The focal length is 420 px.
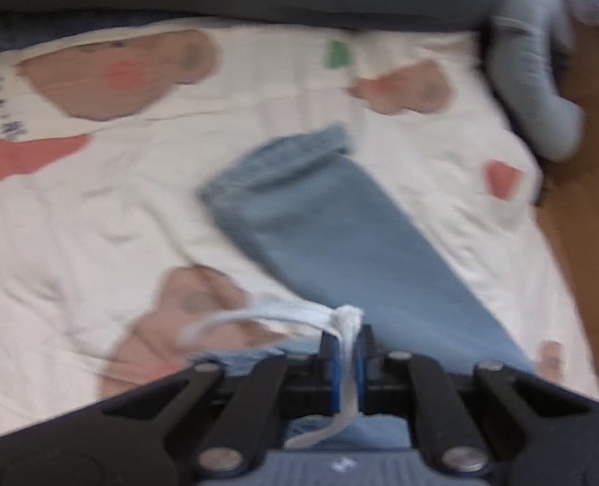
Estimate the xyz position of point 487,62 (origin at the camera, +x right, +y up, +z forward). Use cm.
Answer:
(27.7, 27.3, 52.8)

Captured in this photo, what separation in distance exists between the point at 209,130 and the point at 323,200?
0.126m

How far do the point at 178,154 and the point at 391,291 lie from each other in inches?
9.21

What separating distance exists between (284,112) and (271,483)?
395mm

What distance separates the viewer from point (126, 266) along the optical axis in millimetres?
298

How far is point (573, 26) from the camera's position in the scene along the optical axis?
1.796ft

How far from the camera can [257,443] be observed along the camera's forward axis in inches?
2.54

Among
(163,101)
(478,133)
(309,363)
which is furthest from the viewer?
(478,133)

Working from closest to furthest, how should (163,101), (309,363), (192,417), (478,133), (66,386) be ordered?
(192,417) < (309,363) < (66,386) < (163,101) < (478,133)

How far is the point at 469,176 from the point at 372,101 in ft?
0.525

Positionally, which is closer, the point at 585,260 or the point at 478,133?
the point at 478,133

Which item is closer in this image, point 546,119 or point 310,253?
point 310,253

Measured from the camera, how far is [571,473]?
4.6 cm

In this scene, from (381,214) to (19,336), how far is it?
0.331 meters

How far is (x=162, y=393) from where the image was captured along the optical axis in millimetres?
86

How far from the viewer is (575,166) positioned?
25.31 inches

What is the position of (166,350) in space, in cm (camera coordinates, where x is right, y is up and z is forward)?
(-10.1, -8.0, 29.1)

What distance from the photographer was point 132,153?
32.7 centimetres

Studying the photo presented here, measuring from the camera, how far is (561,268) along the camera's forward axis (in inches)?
25.95

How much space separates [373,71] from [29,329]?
0.468 m

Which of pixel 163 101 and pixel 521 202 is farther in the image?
pixel 521 202

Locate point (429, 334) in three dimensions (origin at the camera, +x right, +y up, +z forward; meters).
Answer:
(0.125, -0.089, 0.380)

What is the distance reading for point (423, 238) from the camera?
41.0cm
